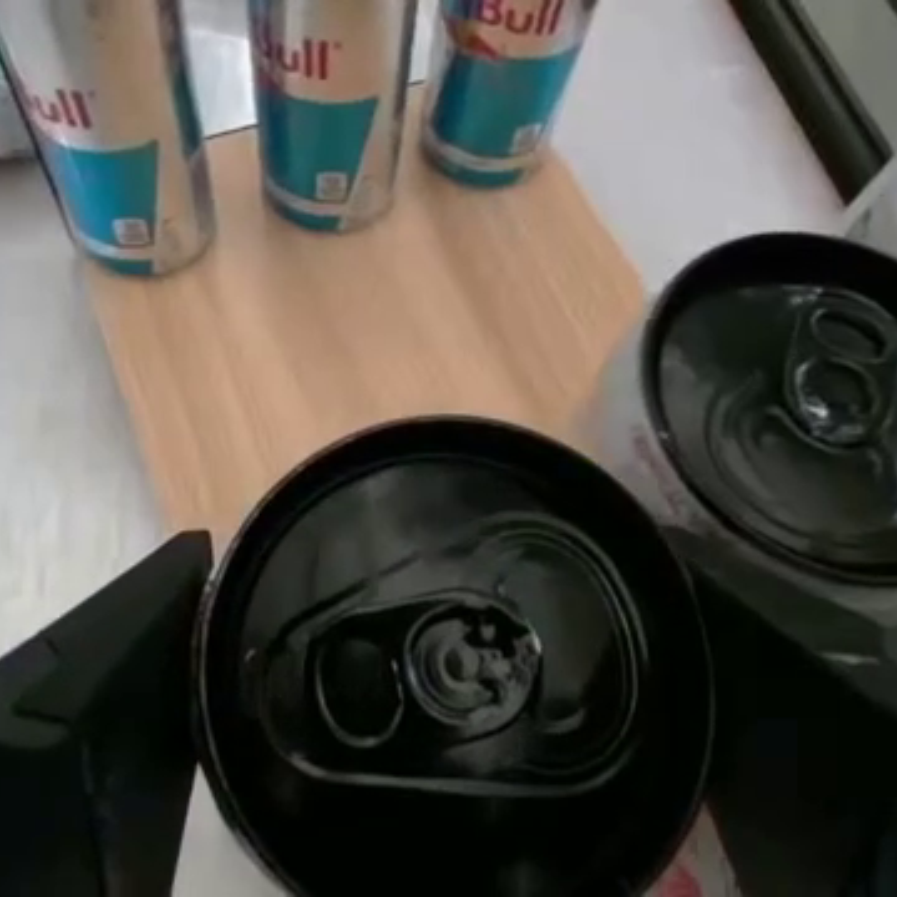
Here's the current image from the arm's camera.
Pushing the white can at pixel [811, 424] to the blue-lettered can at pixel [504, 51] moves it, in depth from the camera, farther
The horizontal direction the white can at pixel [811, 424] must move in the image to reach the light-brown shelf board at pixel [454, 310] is left.
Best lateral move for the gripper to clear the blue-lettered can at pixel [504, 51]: left.
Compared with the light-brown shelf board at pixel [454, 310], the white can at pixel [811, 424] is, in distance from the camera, closer.
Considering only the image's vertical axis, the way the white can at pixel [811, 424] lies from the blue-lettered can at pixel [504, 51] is down.
